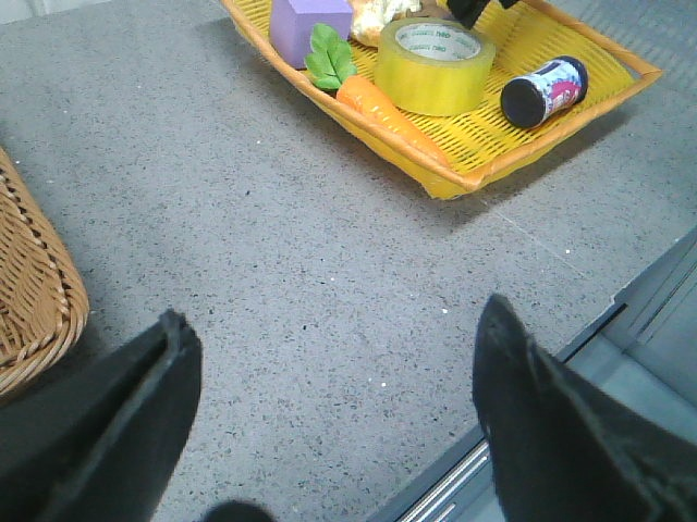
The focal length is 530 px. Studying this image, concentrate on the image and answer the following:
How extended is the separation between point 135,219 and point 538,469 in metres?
0.372

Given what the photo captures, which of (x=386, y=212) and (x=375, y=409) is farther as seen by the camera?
(x=386, y=212)

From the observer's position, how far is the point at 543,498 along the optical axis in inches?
3.32

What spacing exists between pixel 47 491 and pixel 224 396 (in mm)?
255

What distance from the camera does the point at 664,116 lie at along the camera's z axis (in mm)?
554

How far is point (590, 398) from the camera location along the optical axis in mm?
80

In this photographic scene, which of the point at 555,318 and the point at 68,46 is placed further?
the point at 68,46

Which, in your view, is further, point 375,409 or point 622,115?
point 622,115

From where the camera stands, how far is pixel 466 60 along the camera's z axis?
19.12 inches

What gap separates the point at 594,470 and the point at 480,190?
0.393 m

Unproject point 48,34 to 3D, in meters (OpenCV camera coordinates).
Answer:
(-0.326, -0.220, 0.583)

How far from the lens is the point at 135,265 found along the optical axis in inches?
14.59

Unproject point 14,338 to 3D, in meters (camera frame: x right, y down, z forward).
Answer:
(-0.191, 0.058, 0.308)

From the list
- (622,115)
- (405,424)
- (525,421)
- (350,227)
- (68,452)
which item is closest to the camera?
(68,452)

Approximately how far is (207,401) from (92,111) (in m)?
0.319

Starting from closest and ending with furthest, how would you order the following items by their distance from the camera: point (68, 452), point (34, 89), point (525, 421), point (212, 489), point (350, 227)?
point (68, 452)
point (525, 421)
point (212, 489)
point (350, 227)
point (34, 89)

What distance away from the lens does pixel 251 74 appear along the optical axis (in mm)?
554

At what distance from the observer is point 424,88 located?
1.609 feet

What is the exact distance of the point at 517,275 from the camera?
1.274 ft

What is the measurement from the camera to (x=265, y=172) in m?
0.449

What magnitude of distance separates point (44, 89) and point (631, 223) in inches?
21.23

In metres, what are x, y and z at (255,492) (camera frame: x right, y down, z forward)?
(-0.048, 0.130, 0.274)

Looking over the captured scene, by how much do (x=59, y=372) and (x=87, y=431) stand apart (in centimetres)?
27.8
